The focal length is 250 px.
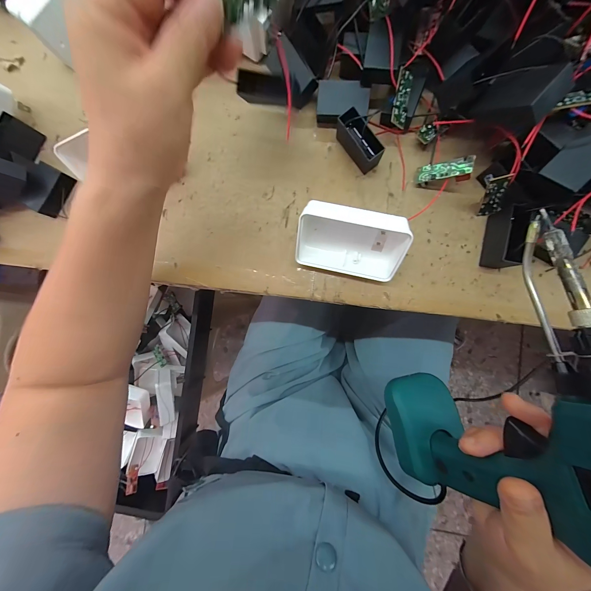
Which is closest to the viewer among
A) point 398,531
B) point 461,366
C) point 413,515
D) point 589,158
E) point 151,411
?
point 589,158

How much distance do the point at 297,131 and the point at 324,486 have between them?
34.1 centimetres

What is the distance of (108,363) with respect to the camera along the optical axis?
0.219 metres

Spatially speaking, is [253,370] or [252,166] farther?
[253,370]

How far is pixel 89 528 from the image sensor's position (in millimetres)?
154

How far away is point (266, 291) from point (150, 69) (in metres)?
0.170

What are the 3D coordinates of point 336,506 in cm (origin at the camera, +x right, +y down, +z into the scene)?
(3.5, 17.9, 21.0)

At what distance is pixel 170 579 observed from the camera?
138mm

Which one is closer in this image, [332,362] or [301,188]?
[301,188]

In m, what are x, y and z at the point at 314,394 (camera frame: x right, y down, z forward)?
(0.031, 0.159, 0.398)

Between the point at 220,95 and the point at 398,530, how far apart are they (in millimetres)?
521

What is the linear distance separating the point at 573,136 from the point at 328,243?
0.197 m

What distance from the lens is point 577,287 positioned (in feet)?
0.419

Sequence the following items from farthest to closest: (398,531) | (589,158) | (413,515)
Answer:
(413,515), (398,531), (589,158)

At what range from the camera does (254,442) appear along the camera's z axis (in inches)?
13.30

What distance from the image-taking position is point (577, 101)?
0.562 feet

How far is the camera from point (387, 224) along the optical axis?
0.199 meters

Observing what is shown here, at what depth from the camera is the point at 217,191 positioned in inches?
10.10

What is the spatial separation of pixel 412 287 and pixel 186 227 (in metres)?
0.233

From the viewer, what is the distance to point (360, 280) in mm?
241

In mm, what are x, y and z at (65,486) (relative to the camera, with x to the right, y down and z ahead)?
(-163, 136, 176)

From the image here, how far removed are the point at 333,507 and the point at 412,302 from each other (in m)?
0.191

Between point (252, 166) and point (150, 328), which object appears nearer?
point (252, 166)
